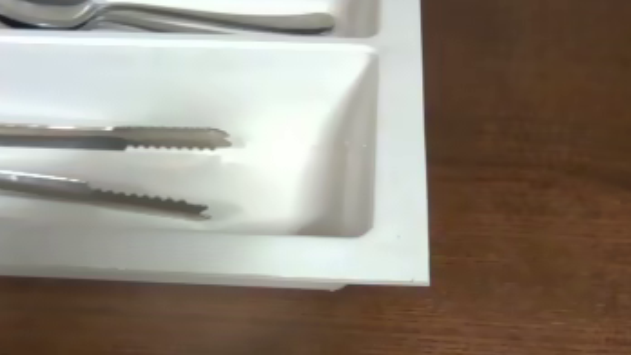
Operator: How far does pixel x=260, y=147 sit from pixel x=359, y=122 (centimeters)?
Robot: Roughly 4.8 centimeters.
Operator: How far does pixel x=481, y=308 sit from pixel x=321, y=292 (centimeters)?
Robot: Roughly 6.2 centimeters.
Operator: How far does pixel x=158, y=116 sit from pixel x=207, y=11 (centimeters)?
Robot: Roughly 8.8 centimeters.
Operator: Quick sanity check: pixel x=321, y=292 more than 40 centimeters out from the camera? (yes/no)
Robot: No.
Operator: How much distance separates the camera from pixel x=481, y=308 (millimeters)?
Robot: 219 millimeters, roughly.
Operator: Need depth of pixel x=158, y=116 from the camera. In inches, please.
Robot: Depth: 10.7 inches.
